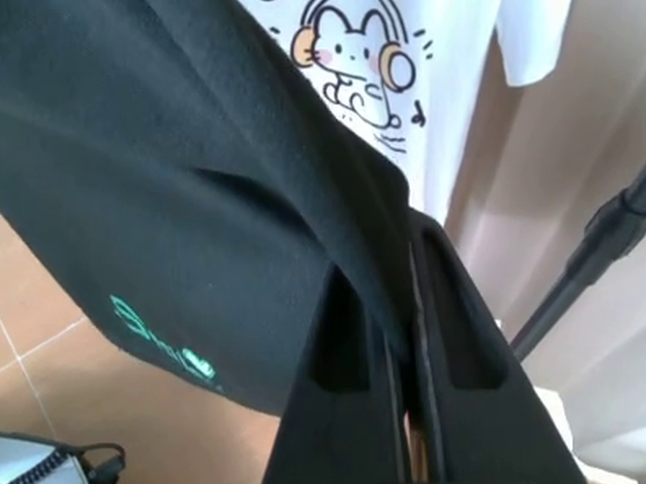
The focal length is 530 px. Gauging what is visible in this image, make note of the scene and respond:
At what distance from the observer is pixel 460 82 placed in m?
0.582

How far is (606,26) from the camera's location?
0.539m

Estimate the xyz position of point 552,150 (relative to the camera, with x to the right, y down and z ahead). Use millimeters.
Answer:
(310, -124, 693)

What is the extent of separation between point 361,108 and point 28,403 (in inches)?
38.12

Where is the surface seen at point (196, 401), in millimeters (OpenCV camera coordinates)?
(-266, 338, 1123)

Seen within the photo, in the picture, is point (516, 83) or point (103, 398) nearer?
point (516, 83)

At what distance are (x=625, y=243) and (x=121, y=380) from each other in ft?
3.523

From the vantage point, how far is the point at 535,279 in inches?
36.68

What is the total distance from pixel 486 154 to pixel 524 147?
0.161ft

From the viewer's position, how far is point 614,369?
2.810 ft

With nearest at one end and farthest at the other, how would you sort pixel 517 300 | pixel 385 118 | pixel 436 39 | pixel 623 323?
1. pixel 436 39
2. pixel 385 118
3. pixel 623 323
4. pixel 517 300

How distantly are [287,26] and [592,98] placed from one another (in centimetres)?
37.2

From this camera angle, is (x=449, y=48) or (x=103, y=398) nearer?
(x=449, y=48)

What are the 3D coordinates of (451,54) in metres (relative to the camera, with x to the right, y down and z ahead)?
(0.133, -0.194, 0.537)

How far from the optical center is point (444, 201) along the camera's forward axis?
2.547 feet

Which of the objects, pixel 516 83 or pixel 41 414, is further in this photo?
pixel 41 414

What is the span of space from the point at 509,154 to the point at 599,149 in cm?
11.5

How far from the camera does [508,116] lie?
2.118 ft

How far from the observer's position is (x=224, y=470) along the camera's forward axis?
1.049 meters

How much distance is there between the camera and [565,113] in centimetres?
63.7

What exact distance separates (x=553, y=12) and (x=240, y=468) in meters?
0.957

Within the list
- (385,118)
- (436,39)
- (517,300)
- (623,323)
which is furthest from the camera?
(517,300)

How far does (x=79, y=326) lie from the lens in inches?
47.64
